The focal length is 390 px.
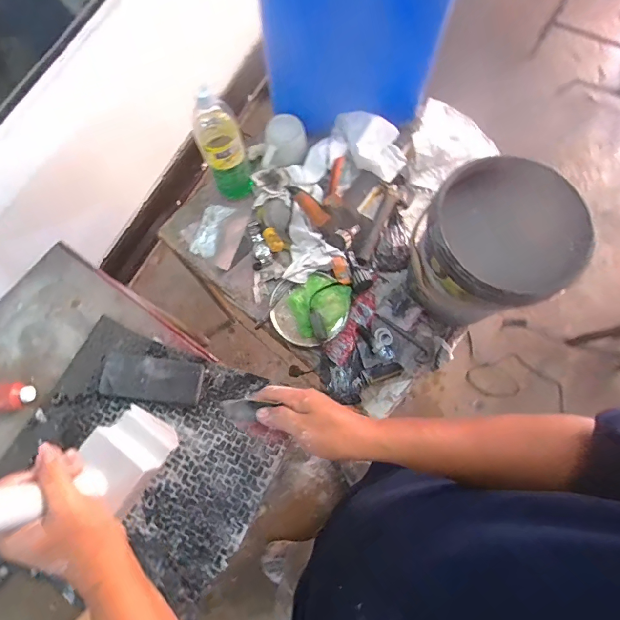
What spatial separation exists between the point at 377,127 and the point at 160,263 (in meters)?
1.164

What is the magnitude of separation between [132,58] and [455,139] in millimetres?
840

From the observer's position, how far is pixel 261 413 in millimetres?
432

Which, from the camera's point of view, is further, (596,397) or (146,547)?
(596,397)

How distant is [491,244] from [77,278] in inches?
26.26

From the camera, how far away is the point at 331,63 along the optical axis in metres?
0.780

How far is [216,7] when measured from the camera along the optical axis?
3.487ft

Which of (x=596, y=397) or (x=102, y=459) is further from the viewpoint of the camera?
(x=596, y=397)

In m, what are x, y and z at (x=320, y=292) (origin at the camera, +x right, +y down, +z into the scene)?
(0.020, -0.034, 0.761)

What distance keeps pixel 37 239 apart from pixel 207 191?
0.438 m

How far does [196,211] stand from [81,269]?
0.302 metres

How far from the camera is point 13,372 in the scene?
0.568m

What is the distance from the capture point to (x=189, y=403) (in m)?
0.540

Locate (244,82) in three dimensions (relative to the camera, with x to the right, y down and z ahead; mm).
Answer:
(-237, -820, 1406)

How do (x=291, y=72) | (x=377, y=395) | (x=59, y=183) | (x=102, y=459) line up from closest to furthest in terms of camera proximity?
1. (x=102, y=459)
2. (x=377, y=395)
3. (x=291, y=72)
4. (x=59, y=183)

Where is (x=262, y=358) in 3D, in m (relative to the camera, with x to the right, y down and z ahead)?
(-0.175, 0.176, 1.429)

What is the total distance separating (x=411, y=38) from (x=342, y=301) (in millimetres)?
480

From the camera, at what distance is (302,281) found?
75.7 cm

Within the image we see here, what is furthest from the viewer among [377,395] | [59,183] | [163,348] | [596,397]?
[596,397]

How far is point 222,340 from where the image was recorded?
153.1cm

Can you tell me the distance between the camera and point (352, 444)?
40.7 centimetres

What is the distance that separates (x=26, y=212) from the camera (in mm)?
900

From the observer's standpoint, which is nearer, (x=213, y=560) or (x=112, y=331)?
(x=213, y=560)
